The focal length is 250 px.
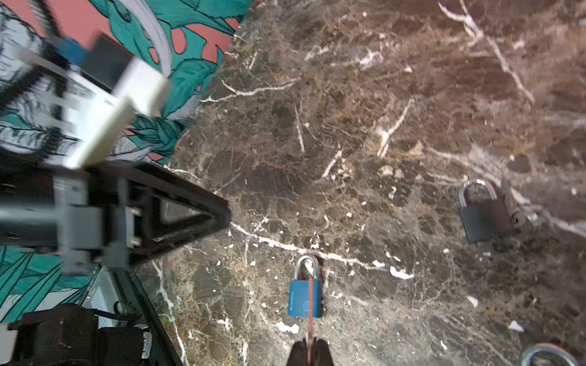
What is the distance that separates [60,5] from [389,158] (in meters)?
0.594

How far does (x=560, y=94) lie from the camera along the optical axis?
0.679 ft

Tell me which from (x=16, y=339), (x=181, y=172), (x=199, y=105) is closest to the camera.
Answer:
(x=16, y=339)

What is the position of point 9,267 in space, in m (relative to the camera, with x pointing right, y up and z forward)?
(-0.557, -0.157, 0.519)

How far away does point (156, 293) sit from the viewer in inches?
17.28

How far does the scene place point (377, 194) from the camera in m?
0.268

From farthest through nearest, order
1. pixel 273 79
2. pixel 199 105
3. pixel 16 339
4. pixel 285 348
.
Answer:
pixel 199 105, pixel 273 79, pixel 16 339, pixel 285 348

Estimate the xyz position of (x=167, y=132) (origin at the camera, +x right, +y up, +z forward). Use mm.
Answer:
(-300, 110, 642)

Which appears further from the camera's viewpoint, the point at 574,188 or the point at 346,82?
the point at 346,82

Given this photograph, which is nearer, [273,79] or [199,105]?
[273,79]

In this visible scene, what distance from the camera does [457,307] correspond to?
7.46 inches

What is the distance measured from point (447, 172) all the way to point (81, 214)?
0.286 metres

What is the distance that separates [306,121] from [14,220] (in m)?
0.304

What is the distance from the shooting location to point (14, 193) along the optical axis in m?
0.172

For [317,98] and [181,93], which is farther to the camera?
[181,93]

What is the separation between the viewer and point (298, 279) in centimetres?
28.1

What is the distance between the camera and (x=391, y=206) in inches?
10.00

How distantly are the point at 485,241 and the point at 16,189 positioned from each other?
13.29 inches

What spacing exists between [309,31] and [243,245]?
0.352 m

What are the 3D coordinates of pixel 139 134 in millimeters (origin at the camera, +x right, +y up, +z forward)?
(-343, 99, 604)

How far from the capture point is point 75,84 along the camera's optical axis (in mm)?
184

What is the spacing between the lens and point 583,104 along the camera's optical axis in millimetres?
195

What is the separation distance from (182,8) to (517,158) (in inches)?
26.27
